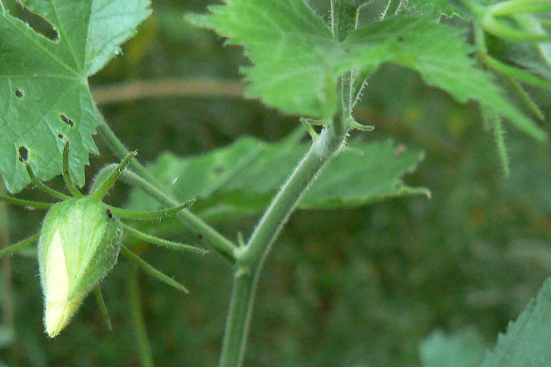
What does the green flower bud at [75, 256] measure across in cm?
=> Approximately 1.8 cm.
Measure longest side of the green flower bud at [75, 256]. (Unit: cm)
=> Roughly 3.4 cm.
Let me know the depth of the green flower bud at [75, 256]. (Unit: cm)
=> That's 24.5 cm.
